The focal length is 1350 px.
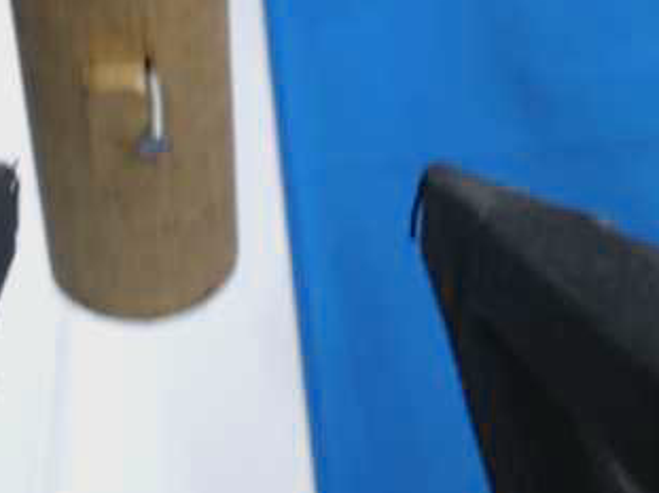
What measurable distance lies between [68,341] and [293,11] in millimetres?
206

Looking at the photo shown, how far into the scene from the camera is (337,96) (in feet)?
1.891

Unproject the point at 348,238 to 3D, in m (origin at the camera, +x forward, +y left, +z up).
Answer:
(0.521, -0.007, 0.003)

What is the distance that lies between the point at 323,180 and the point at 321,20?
0.102 metres

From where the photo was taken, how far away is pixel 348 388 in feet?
1.551

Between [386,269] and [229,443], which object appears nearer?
[229,443]

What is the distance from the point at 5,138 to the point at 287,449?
19.8cm

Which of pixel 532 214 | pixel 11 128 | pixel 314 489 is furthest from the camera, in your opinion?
pixel 11 128

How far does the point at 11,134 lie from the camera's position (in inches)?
22.34

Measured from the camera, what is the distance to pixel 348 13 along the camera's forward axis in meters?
0.614

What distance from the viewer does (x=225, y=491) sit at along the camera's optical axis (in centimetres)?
44.0

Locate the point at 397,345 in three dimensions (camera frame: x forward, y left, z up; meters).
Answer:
(0.485, -0.023, -0.034)

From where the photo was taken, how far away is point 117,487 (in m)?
0.443

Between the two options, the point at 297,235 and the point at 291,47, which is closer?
the point at 297,235

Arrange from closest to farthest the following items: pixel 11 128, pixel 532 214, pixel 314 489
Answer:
pixel 532 214
pixel 314 489
pixel 11 128

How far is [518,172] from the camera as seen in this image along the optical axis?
0.540 m

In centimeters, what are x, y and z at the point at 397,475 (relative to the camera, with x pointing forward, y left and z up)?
(44.7, -2.1, -7.1)

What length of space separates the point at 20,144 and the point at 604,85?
0.238m

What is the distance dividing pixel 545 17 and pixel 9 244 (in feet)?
1.520

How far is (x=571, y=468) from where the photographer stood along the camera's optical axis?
141 millimetres

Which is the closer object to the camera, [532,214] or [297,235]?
[532,214]

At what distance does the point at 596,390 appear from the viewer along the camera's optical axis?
0.113 meters
